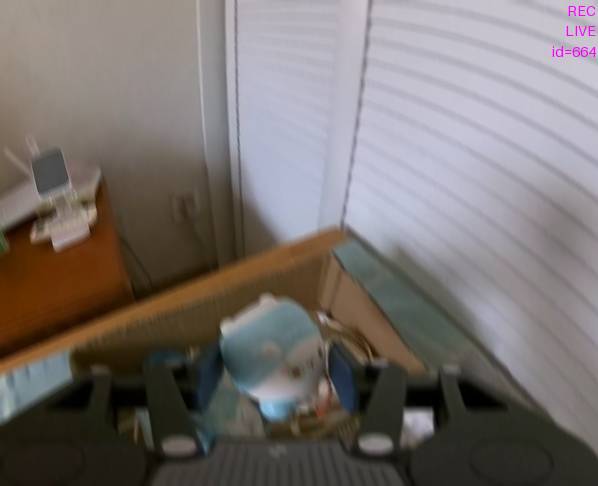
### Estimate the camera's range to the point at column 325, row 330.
Looking through the camera, the point at column 325, row 330 is about 29.6 centimeters away.

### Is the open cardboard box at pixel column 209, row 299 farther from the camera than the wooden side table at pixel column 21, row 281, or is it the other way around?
From the camera's viewpoint, the farther of the open cardboard box at pixel column 209, row 299 and the wooden side table at pixel column 21, row 281 is the wooden side table.

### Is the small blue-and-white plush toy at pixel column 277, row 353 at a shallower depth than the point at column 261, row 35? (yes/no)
Yes.

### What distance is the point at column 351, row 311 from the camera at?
Relative to the camera, the point at column 351, row 311 sits at a depth of 27.8 centimeters.

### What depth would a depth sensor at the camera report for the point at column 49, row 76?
The distance from the camera to the point at column 49, row 76 comes out to 49.0 centimeters.

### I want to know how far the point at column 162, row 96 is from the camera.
The point at column 162, row 96 sits 67.9 centimeters from the camera.

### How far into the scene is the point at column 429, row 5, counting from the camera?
Measured from the camera, the point at column 429, row 5 is 23.8 centimeters away.

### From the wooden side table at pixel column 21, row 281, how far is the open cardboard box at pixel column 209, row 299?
The vector from the wooden side table at pixel column 21, row 281 to the open cardboard box at pixel column 209, row 299 has a length of 40.5 centimeters.

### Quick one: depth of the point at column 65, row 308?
The point at column 65, row 308 has a depth from the camera of 37.5 centimeters.

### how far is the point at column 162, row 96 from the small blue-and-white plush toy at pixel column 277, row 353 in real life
Between the small blue-and-white plush toy at pixel column 277, row 353 and the point at column 162, row 96, the distance is 74.3 centimeters.

